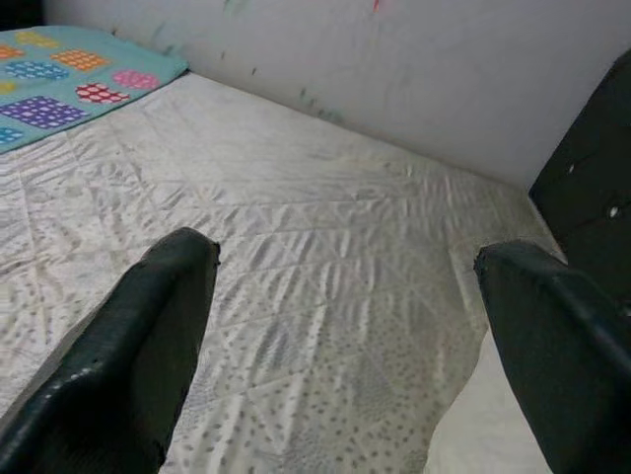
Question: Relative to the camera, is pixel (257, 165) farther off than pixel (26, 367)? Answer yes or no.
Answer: yes

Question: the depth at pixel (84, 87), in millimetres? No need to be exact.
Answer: ~1024 mm

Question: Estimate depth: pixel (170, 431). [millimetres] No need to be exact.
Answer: ~75 mm

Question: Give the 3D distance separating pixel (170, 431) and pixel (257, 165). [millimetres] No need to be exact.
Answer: ~908 mm

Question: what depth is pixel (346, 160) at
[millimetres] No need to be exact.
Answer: ~1128 mm

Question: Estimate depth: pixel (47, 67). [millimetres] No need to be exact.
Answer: ~1050 mm

